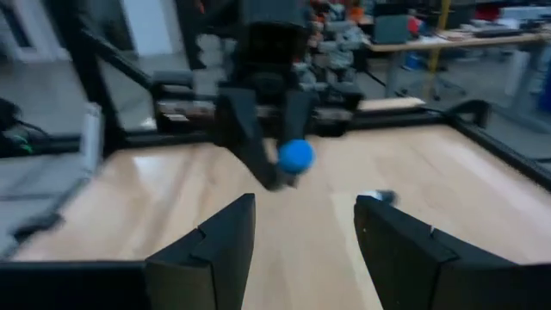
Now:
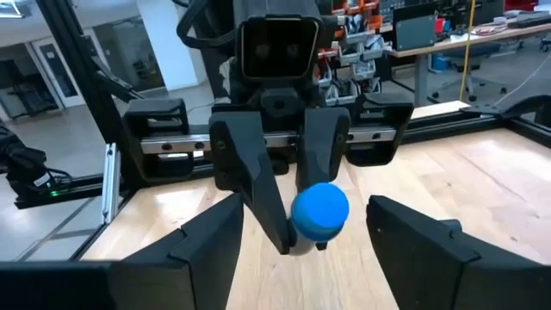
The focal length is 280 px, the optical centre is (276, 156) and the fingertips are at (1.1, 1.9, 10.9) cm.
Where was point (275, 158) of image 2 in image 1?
[263, 125]
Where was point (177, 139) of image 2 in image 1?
[186, 104]
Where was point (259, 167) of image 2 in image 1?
[252, 129]
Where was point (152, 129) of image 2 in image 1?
[167, 94]
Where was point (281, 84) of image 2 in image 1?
[271, 70]
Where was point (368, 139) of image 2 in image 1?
[330, 117]
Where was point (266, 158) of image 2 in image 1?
[257, 124]
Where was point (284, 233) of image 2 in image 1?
[268, 174]
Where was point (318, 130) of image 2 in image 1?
[295, 107]
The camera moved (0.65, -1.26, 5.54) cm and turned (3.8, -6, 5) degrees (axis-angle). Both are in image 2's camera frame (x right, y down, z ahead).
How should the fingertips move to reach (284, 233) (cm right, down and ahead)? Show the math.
Same point in image 1: (268, 174)
Lens distortion: small
Corrected for the turn = (268, 174) rotated by (-3.8, 6, -5) degrees = (300, 192)
Shift in y = 192 − 233 = -41 px
Pixels from centre = 192 − 156 = 36 px
Depth = (focal length × move down − pixels from centre × move ahead) ÷ shift = (280 × (-1.26) − 36 × 5.54) ÷ (-41) = (-352.8 − 199.44) ÷ (-41) = -552.24 ÷ (-41) = 13.5 cm
Right of the camera = (x − centre x) × depth ÷ focal length = (284 − 276) × 13.5 ÷ 280 = 0.4 cm
Down from the camera = (y − centre y) × depth ÷ focal length = (233 − 156) × 13.5 ÷ 280 = 3.7 cm
From the fingertips = (right, down, depth) − fingertips = (0.4, 3.7, 13.5) − (1.1, 1.9, 10.9) = (-0.7, 1.8, 2.6) cm
Would the fingertips close on that exact spot? no
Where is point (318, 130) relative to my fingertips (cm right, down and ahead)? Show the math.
Same point in image 1: (295, 107)
Lens distortion: small
Corrected for the turn = (295, 107) rotated by (-3.8, 6, -5) degrees = (321, 123)
Shift in y = 123 − 130 = -7 px, too small to triangulate
Depth ≈ 16.0 cm
Right of the camera = (x − centre x) × depth ÷ focal length = (318 − 276) × 16.0 ÷ 280 = 2.4 cm
Down from the camera = (y − centre y) × depth ÷ focal length = (130 − 156) × 16.0 ÷ 280 = -1.5 cm
From the fingertips = (right, down, depth) − fingertips = (2.4, -1.5, 16.0) − (1.1, 1.9, 10.9) = (1.3, -3.4, 5.1) cm
Would the fingertips close on that exact spot? no
